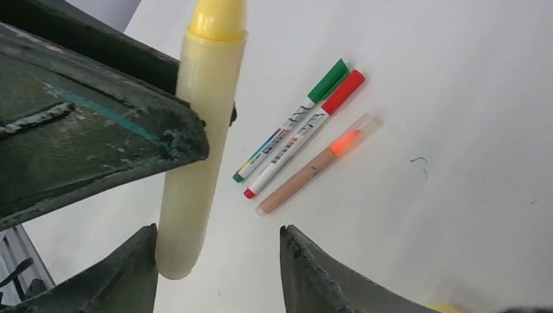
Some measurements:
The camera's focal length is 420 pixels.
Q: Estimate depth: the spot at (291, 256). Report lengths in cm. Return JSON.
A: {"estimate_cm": 12.0}
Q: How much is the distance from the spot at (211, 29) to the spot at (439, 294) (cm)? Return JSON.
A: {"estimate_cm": 22.2}
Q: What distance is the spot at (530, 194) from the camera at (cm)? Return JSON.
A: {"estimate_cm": 25.1}
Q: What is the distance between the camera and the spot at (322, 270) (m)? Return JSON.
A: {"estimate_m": 0.100}
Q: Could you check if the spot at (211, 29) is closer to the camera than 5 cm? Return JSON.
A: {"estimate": false}
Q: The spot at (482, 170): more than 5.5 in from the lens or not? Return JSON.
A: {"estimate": true}
